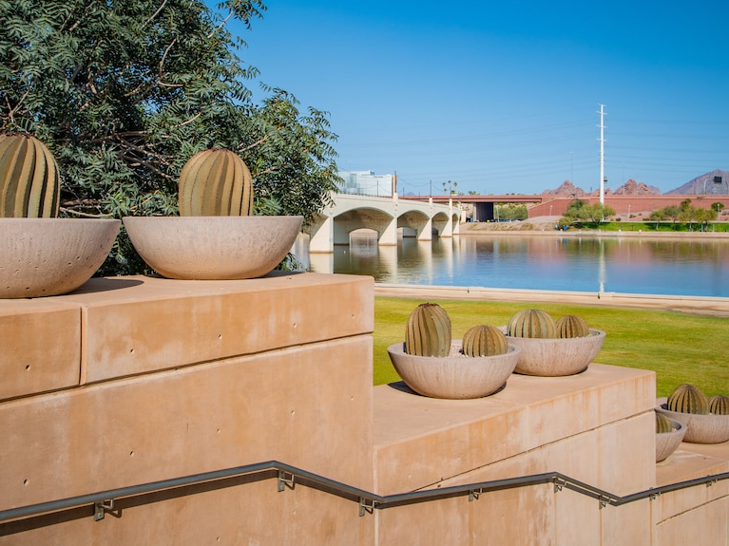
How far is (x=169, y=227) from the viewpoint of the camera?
5048 millimetres

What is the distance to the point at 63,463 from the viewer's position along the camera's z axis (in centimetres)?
364

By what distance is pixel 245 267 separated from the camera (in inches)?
206

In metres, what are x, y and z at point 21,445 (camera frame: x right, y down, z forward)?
(-1.54, 0.78, 3.48)

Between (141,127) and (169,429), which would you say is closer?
(169,429)

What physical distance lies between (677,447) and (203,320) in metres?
7.78

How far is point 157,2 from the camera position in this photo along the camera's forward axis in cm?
1039

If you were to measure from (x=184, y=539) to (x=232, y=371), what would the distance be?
0.94 metres

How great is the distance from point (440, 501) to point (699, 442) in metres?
6.28

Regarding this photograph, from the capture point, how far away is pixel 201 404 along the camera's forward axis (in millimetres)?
4279

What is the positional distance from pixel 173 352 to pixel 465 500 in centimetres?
276

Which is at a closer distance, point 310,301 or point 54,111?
point 310,301

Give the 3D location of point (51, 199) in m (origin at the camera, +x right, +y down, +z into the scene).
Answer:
(-1.82, -0.43, 4.51)

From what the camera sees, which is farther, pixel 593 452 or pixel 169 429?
pixel 593 452

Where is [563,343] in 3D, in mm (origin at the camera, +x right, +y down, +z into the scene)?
(2086, 740, 8266)

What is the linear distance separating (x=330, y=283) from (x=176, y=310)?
1.21 meters

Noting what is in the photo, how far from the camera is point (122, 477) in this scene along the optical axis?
3.89 m

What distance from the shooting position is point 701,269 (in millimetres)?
55520

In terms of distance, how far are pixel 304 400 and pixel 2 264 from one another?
1969mm

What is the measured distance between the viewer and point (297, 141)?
11.2m

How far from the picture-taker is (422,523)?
5487mm

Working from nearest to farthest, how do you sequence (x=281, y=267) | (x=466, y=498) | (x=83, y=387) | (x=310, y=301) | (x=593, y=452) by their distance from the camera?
(x=83, y=387) < (x=310, y=301) < (x=466, y=498) < (x=593, y=452) < (x=281, y=267)

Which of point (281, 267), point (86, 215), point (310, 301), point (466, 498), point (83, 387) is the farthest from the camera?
point (281, 267)
